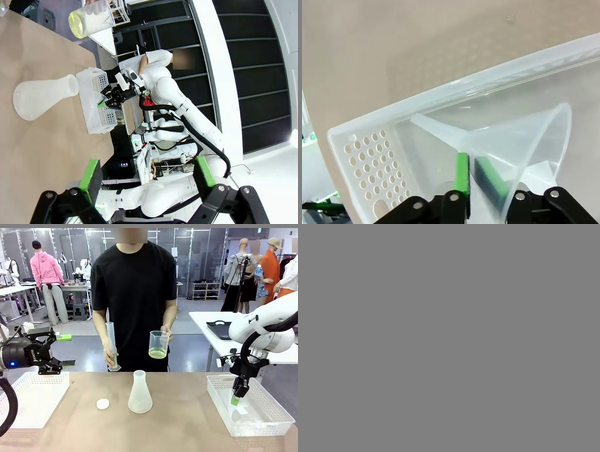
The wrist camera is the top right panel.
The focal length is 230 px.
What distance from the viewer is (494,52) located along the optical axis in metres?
0.185

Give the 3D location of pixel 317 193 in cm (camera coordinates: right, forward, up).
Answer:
(-31.0, 44.3, -18.5)

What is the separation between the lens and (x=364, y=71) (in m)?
0.249

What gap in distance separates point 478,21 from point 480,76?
8.1cm

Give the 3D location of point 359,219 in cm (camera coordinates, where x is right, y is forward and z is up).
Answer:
(-15.1, 32.3, -17.2)

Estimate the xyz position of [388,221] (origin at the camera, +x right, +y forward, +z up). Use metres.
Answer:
(-0.028, 0.089, -0.047)

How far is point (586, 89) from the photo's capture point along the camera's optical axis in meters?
0.158

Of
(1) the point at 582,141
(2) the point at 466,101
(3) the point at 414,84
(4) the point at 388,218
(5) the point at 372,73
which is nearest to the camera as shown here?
(4) the point at 388,218

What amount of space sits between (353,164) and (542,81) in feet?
0.594

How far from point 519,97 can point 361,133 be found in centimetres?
15.0

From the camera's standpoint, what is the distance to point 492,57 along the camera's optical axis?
0.610 feet

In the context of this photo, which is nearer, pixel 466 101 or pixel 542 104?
pixel 542 104

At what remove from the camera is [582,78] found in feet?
0.518

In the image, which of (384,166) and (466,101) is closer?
(466,101)

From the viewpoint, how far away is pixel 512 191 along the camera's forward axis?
105 mm

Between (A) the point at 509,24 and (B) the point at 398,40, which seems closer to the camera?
(A) the point at 509,24

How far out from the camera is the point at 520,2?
16.5 cm

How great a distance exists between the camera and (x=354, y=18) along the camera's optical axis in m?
0.241

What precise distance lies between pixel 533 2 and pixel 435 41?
9.4 cm

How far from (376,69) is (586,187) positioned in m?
0.243

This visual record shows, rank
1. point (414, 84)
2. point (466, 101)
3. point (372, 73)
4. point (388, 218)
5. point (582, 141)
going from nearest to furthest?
point (388, 218) < point (582, 141) < point (466, 101) < point (414, 84) < point (372, 73)

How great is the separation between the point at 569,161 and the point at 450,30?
155mm

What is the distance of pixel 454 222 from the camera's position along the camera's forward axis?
0.088 metres
